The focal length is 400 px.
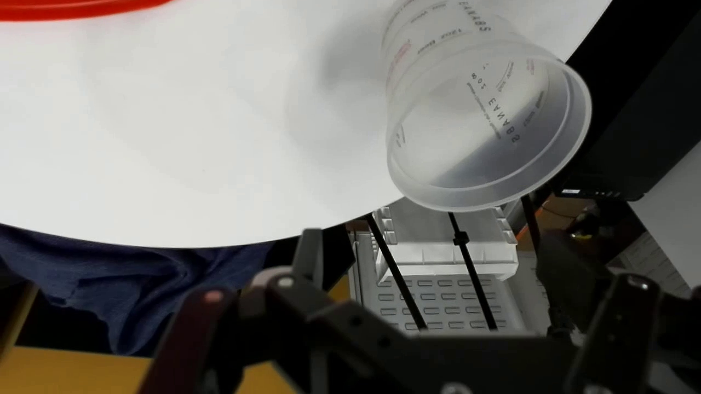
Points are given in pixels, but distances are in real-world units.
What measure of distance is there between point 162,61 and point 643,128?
863 millimetres

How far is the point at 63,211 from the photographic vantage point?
1.183ft

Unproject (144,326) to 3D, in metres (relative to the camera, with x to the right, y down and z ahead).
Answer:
(-0.324, 0.201, 0.623)

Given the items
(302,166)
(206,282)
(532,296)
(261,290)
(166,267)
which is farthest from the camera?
(532,296)

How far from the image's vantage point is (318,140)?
0.333 meters

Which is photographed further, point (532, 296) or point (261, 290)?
point (532, 296)

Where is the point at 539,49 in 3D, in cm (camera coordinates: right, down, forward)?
(7.9, -6.3, 17.0)

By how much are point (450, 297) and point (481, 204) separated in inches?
51.95

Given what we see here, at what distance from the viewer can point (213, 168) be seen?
1.128ft

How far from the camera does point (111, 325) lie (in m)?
0.583

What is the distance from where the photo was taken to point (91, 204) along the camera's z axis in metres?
0.358

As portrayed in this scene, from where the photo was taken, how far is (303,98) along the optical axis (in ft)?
0.987

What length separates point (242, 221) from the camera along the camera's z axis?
404 millimetres

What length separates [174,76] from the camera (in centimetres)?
27.6

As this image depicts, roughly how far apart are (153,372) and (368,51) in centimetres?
24.4

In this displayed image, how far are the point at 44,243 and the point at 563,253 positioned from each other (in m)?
0.557

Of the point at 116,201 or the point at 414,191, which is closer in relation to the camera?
the point at 414,191

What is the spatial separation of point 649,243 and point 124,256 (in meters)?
1.868

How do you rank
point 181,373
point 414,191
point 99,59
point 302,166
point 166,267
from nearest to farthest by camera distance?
point 181,373, point 414,191, point 99,59, point 302,166, point 166,267

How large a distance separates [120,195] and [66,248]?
212 mm

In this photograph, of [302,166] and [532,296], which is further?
[532,296]

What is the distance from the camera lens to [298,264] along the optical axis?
0.127m

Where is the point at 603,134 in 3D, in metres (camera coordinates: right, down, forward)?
(0.491, -0.125, 0.791)
